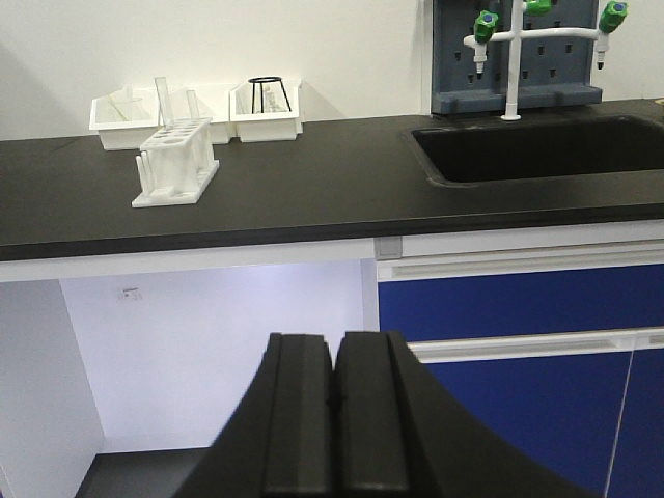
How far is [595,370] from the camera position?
2.655ft

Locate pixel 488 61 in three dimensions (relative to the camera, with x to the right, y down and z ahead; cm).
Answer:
(39.3, -43.8, 130.9)

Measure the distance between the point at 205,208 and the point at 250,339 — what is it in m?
0.515

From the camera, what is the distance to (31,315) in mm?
1025

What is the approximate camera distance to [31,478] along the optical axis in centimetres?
100.2

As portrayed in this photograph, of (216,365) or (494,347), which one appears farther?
(216,365)

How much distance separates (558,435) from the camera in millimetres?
858

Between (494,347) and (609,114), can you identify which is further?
(609,114)

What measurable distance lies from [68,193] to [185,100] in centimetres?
49.8

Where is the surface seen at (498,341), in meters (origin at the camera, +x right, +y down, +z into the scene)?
(0.252, 0.165, 0.786)

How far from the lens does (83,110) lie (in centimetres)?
137.4

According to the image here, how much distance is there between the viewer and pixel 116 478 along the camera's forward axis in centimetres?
123.6

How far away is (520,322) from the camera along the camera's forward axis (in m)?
0.776

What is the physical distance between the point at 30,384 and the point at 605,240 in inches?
41.63

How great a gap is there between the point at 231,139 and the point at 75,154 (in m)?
0.356

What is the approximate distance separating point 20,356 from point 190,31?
84.6 cm

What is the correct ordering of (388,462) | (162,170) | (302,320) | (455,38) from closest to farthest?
(388,462) → (162,170) → (302,320) → (455,38)

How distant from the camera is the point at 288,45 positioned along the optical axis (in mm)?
1320

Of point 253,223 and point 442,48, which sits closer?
point 253,223

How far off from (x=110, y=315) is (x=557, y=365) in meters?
0.935

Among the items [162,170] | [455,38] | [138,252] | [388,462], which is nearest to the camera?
[388,462]

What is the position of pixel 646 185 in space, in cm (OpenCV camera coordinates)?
(46.0, -7.2, 75.9)

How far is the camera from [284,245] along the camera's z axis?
70.4 cm
